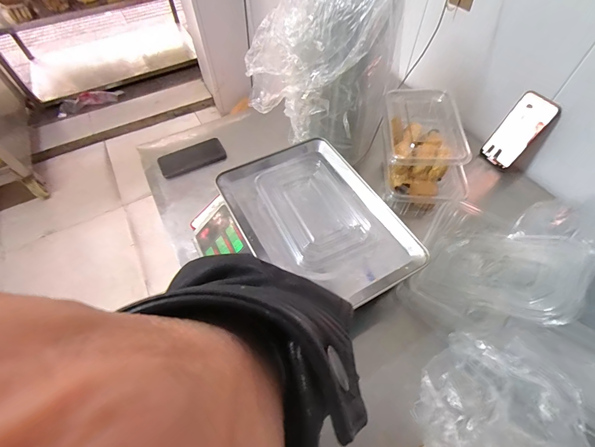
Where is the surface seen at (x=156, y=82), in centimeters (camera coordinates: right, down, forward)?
(-106.6, -106.3, 233.2)

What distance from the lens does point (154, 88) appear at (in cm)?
228.4

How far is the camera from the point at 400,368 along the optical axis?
0.495 m

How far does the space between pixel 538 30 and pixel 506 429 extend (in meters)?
0.712

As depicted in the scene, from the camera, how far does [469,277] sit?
526mm

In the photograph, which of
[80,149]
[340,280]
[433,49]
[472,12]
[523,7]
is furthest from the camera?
[80,149]

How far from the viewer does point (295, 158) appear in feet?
1.952

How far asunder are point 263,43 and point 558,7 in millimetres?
556

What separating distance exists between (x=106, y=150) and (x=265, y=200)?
1.938 m

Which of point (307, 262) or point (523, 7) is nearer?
point (307, 262)

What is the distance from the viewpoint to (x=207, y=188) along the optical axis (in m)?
0.716

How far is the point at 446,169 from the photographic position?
567 mm

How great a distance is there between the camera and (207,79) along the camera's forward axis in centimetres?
203.4

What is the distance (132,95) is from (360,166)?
2075 mm

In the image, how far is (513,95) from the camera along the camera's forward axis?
2.244 ft

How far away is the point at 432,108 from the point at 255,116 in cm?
45.5

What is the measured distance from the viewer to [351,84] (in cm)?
55.0

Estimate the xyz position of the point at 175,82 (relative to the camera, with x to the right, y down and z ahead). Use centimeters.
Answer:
(-93.9, -108.8, 238.8)

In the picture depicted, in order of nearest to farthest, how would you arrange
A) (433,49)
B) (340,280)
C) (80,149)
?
(340,280) < (433,49) < (80,149)

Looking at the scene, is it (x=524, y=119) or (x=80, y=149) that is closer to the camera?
(x=524, y=119)

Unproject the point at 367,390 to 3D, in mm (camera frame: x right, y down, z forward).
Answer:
(110, 263, 485)

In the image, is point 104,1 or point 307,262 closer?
point 307,262

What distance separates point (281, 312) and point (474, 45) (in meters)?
0.888
